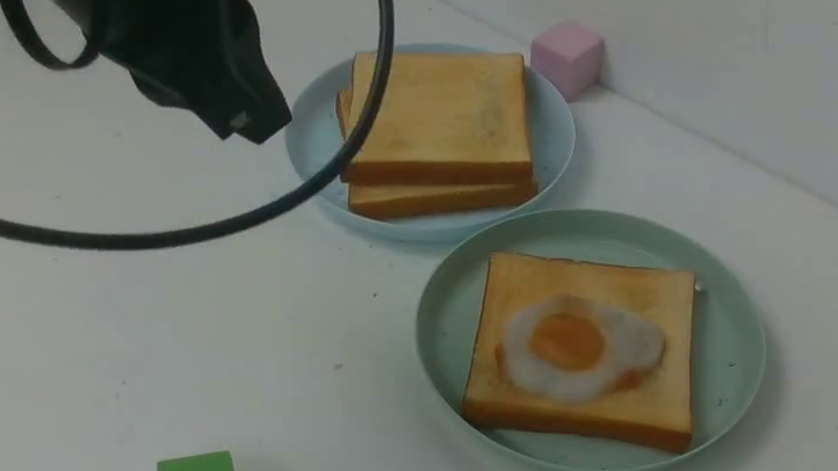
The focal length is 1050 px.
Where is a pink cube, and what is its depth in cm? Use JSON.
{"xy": [570, 45], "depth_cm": 70.6}
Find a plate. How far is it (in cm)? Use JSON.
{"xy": [576, 234], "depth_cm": 63.0}
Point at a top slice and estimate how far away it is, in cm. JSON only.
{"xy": [452, 138], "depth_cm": 64.6}
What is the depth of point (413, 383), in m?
0.57
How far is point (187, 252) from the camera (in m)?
0.64
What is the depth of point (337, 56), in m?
0.77
